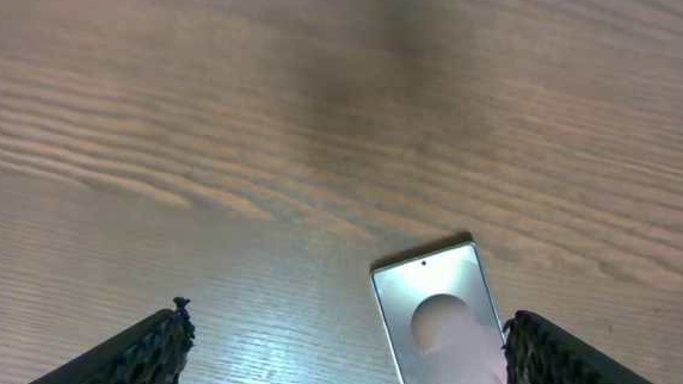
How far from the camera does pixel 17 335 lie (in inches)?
10.55

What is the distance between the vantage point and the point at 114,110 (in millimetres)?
284

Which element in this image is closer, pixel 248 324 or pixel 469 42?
pixel 248 324

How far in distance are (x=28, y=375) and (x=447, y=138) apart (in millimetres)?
337

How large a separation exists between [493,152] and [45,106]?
0.330 metres

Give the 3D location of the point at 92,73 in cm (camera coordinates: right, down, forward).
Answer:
(-18.2, -8.7, 28.7)

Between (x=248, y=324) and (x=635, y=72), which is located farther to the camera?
(x=635, y=72)

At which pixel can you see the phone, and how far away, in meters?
(442, 329), 0.267 meters

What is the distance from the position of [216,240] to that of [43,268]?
122 mm

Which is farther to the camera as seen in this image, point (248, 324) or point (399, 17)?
point (399, 17)

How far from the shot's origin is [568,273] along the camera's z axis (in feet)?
0.921

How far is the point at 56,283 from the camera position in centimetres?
27.2

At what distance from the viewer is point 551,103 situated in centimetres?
29.3

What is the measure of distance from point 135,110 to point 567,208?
1.074 feet

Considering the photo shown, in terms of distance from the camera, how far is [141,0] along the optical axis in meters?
0.293

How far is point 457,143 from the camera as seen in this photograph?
0.945 ft

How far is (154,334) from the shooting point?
0.085 meters

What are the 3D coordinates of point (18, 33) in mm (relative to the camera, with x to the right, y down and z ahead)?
(-237, -116, 288)
